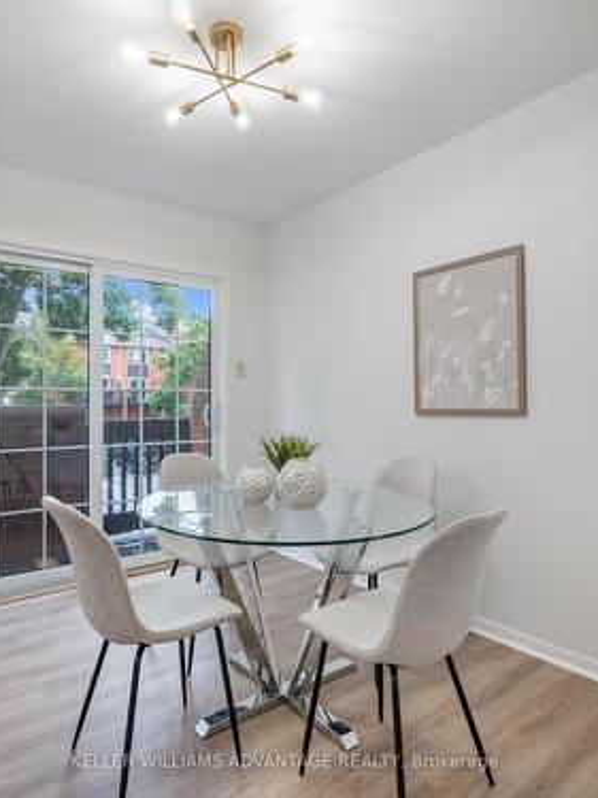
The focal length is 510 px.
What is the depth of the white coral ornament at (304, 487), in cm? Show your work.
Edge pixels: (275, 483), (328, 483)
Real size ≈ 21.2 cm
Size in pixels = 328 − 275 = 53 px
Depth = focal length × real size / size in pixels = 510 × 21.2 / 53 = 204.0 cm
